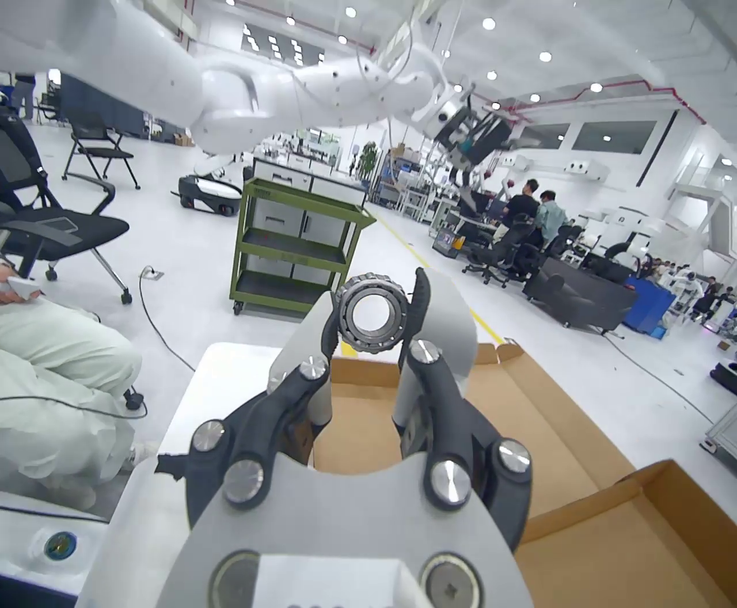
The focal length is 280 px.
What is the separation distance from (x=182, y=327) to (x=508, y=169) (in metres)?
6.82

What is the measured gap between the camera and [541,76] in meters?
4.55

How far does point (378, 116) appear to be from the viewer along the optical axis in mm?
430

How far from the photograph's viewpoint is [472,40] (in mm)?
4309

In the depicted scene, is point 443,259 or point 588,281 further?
point 443,259

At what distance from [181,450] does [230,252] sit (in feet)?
6.92

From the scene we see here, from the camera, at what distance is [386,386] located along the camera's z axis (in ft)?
1.95

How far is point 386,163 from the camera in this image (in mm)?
5562

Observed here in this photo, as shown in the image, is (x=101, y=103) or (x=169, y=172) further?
(x=169, y=172)

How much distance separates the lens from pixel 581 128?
516.4 centimetres

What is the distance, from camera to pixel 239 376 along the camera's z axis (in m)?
0.53

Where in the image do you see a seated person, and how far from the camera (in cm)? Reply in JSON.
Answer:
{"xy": [64, 369], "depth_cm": 58.6}

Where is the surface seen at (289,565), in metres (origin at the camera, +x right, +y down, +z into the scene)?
(-0.012, 0.048, 0.045)

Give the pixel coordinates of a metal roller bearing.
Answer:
[375,345]

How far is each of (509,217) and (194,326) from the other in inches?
141.91

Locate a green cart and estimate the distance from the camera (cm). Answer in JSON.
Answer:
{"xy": [293, 254], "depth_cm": 150.0}

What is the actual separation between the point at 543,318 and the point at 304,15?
272.80 inches

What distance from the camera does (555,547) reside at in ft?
0.92

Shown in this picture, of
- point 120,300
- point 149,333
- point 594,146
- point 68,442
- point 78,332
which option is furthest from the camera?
point 594,146

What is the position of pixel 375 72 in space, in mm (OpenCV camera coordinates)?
(23, -313, 382)
